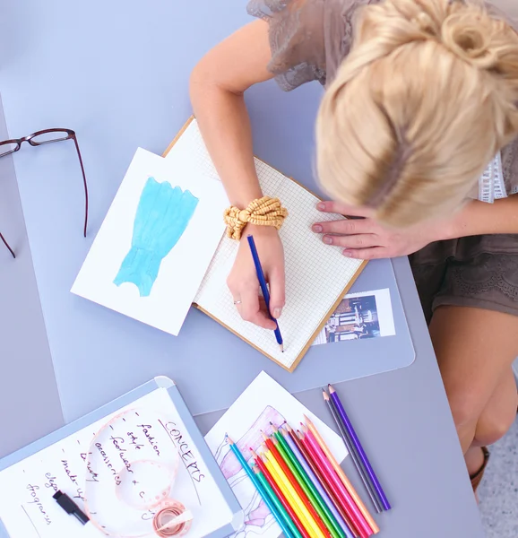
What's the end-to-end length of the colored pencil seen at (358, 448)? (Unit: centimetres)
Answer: 17.2 cm
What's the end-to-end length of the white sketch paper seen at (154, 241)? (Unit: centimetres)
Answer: 21.5 cm
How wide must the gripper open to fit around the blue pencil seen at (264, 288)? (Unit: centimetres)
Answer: 0.8 cm
